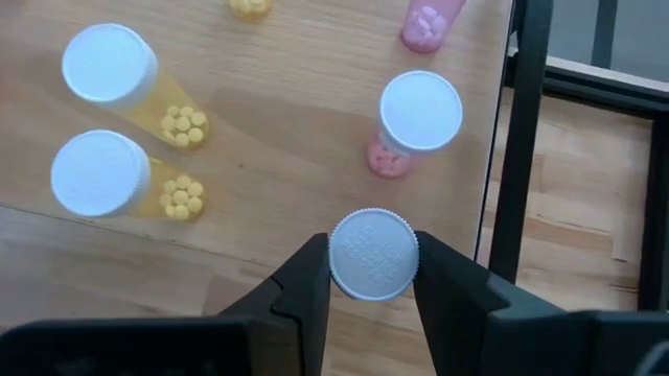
[request] Which way — right or left — should the gripper move to line up with the bottle located at [115, 76]?
[reply] left
[request] To get the white cap located at [100, 167] to the bottle located at [115, 76], which way does it have to go in the frame: down or up?
[reply] up
[request] Say left or right: where is the gripper relative to the white cap located at [100, 167] in the picture?
[reply] right
